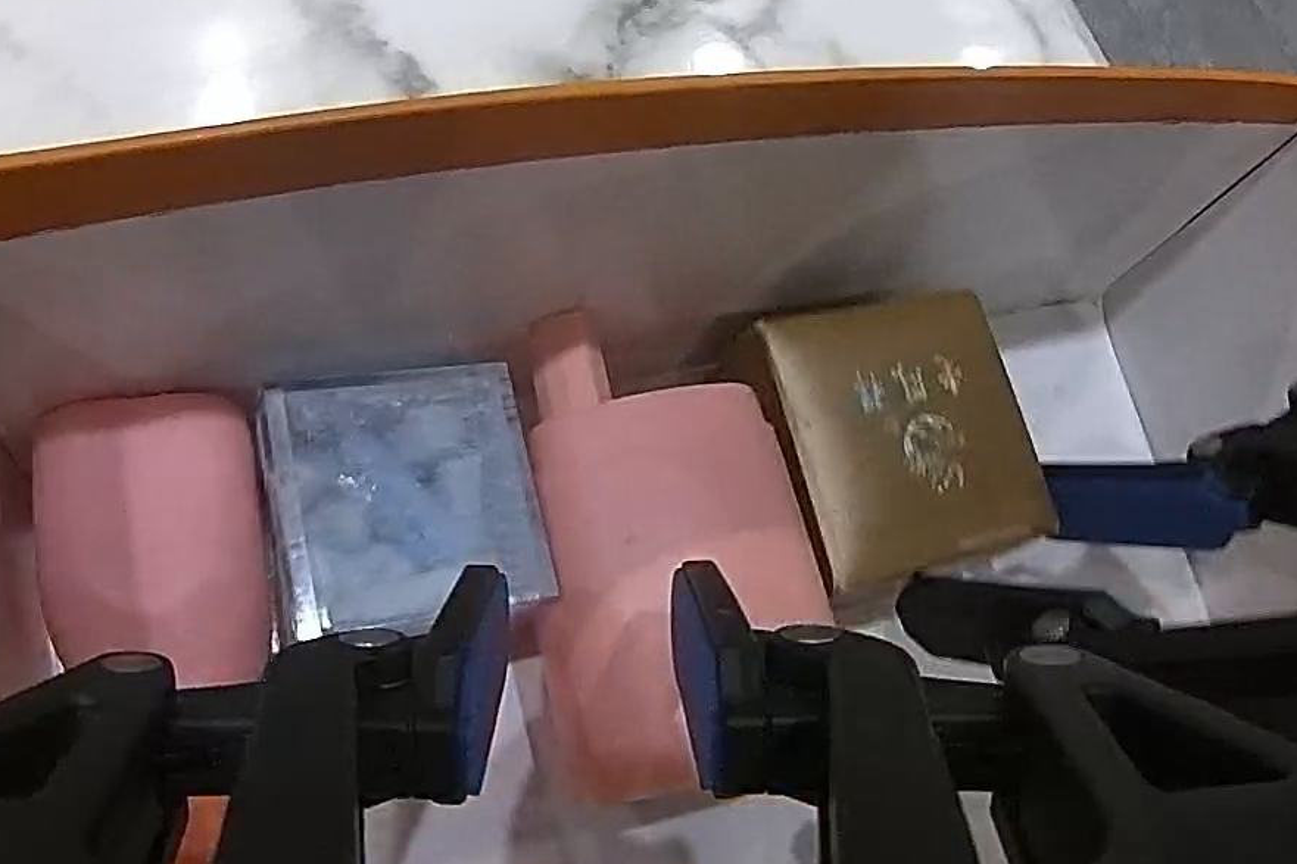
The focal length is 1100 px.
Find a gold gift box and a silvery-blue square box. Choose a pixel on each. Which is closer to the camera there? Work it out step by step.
Gold gift box: pixel (907, 443), depth ≈ 22.1 cm
Silvery-blue square box: pixel (399, 487), depth ≈ 18.9 cm
Compare the depths: 18.9 < 22.1
Closer to the camera: silvery-blue square box
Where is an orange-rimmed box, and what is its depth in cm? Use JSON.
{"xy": [583, 112], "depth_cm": 15.2}
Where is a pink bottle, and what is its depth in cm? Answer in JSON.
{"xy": [672, 510], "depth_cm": 19.4}
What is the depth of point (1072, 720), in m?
0.083
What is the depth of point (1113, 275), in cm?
29.3
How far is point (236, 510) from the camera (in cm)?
18.1
